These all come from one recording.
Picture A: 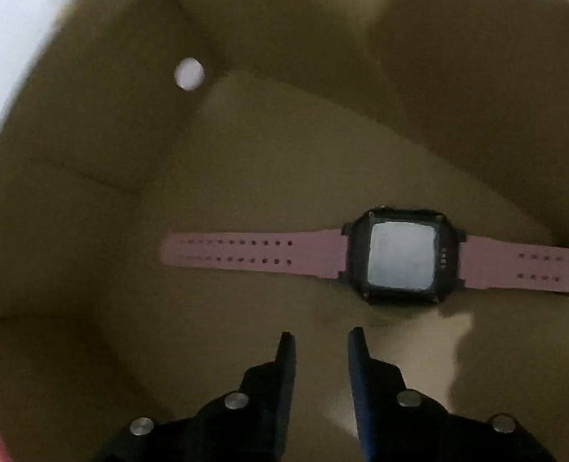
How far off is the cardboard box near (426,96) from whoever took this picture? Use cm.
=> 10.7 cm
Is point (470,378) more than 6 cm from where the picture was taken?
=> yes
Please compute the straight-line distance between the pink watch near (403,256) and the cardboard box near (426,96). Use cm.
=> 6.6 cm
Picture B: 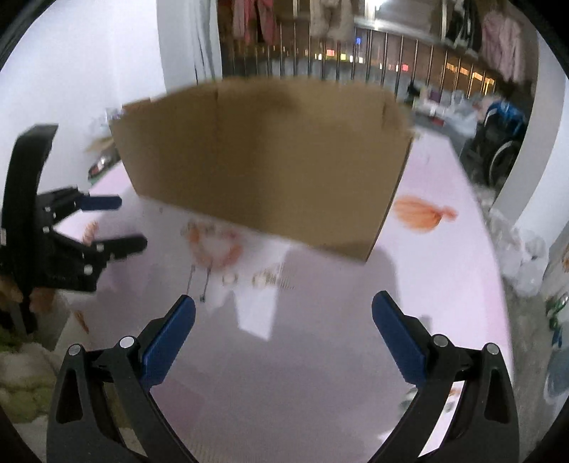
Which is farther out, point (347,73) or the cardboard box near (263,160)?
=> point (347,73)
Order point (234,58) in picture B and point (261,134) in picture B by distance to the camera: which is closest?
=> point (261,134) in picture B
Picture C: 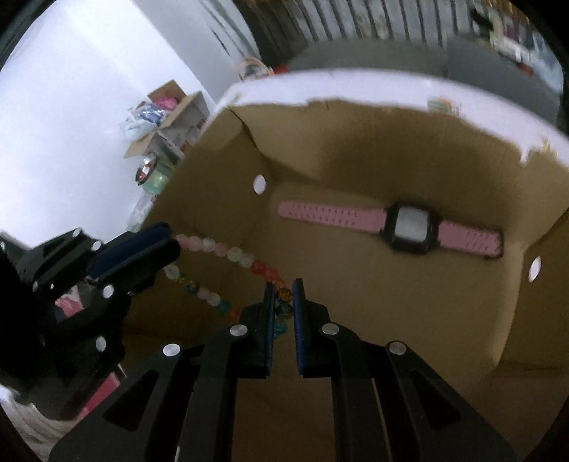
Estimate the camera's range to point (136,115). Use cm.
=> 90.3 cm
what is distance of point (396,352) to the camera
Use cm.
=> 6.2 cm
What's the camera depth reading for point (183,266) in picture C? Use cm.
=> 17.7 cm
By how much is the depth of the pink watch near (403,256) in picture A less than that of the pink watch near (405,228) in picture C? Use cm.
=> 3.9 cm
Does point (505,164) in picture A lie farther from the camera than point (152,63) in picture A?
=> no
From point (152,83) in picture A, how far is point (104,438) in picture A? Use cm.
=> 18.9 cm
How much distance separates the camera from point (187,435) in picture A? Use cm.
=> 6.2 cm
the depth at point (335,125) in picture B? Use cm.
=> 9.4 cm
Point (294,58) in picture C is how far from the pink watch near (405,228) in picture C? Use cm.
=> 201.0 cm
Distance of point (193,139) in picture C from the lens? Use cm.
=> 113.3 cm
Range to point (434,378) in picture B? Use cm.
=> 4.3 cm
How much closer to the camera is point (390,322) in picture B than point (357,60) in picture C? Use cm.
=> 104.8 cm
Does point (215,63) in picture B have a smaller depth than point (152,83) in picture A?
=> no
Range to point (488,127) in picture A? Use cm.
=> 9.6 cm
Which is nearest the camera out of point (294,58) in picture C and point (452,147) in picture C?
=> point (452,147) in picture C
